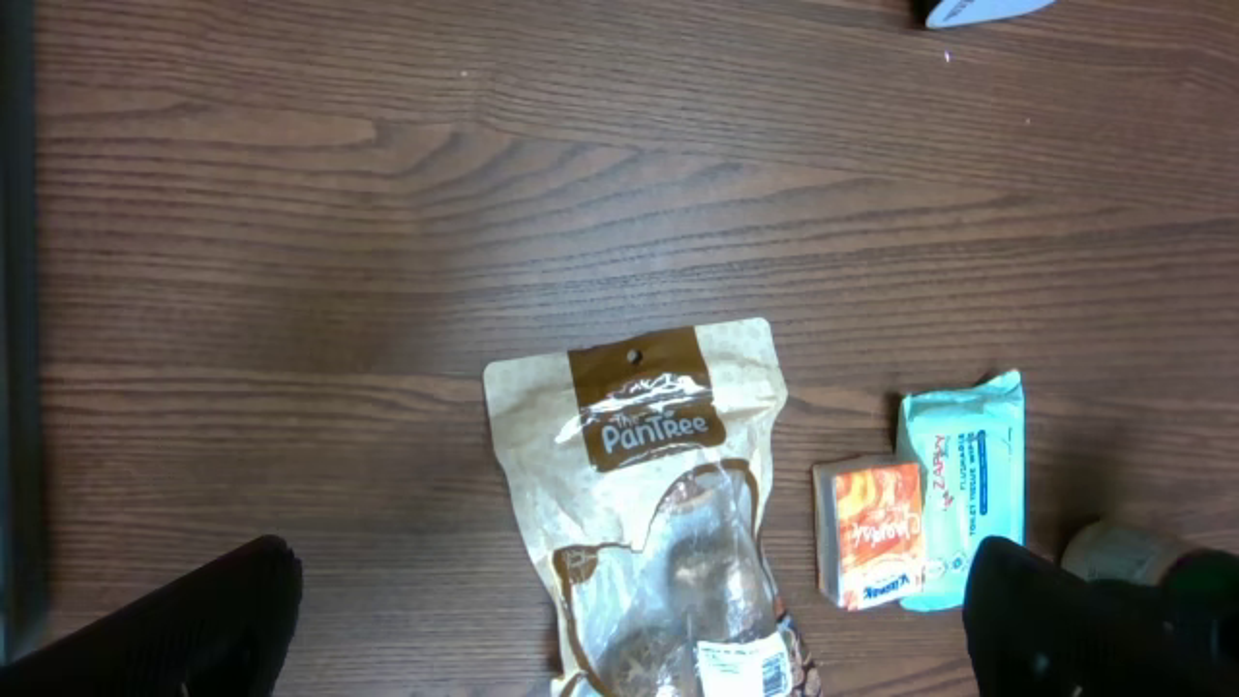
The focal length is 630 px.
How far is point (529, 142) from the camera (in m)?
0.316
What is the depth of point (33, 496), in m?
0.277
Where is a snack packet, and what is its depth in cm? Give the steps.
Pixel: (630, 419)
Opposite edges: (523, 539), (763, 509)
Apparent span = sqrt((763 - 523)^2 + (539 - 509)^2) = 242 px
True span ≈ 12.7 cm
Depth = focal length * true span / apparent span = 630 * 12.7 / 242 = 33.1 cm
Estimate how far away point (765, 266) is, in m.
0.344
